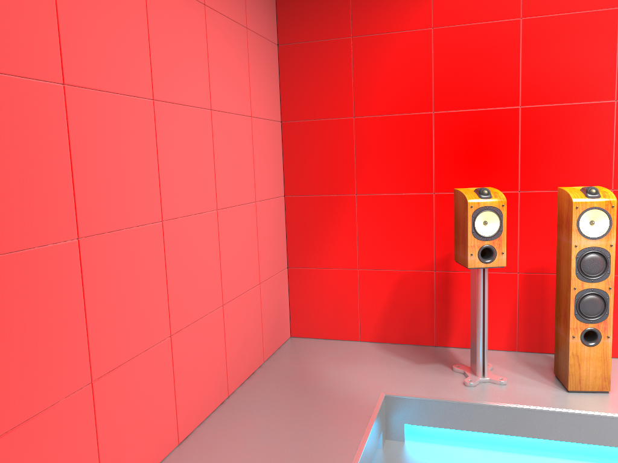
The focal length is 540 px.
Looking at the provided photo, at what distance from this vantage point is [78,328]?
1774 millimetres

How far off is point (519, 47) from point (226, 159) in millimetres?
1821

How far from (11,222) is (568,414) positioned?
8.15ft

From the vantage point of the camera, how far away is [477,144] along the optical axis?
3.25 meters

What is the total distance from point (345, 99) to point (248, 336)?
63.5 inches

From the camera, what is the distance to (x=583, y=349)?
2702mm

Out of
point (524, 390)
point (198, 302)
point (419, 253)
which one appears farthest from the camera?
point (419, 253)

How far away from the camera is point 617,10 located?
2.94m

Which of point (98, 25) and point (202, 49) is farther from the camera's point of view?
point (202, 49)

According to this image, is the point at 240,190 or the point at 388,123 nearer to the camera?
the point at 240,190

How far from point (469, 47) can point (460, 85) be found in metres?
0.22

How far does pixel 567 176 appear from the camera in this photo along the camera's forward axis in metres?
3.12

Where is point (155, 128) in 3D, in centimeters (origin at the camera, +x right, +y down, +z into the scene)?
(-63, -43, 220)

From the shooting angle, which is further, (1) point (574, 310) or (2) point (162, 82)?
(1) point (574, 310)

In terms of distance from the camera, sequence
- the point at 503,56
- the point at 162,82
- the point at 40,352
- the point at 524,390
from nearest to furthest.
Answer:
the point at 40,352 → the point at 162,82 → the point at 524,390 → the point at 503,56

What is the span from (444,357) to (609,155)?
1513 mm

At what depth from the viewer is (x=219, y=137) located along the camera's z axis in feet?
8.99

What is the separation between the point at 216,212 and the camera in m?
2.71

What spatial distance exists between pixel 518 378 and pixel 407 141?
1.54 m

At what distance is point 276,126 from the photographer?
3510 mm

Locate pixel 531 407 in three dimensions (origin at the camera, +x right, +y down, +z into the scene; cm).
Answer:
(108, 85, 259)

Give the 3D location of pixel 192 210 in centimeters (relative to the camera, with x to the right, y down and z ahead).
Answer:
(-54, -10, 249)

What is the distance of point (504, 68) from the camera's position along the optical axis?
10.3ft
